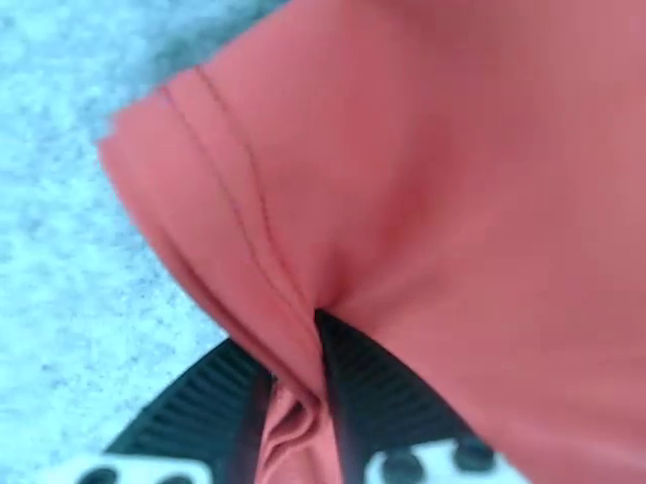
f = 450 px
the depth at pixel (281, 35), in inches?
Roughly 4 inches from the viewpoint.
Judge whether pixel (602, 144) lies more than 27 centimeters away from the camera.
No
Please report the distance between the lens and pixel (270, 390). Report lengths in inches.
Pixel (270, 390) sits about 5 inches away.
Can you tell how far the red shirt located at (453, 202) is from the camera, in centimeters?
It's roughly 11 centimeters from the lens.
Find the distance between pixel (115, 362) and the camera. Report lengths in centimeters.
12 centimeters or so.
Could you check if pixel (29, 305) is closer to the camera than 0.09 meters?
No
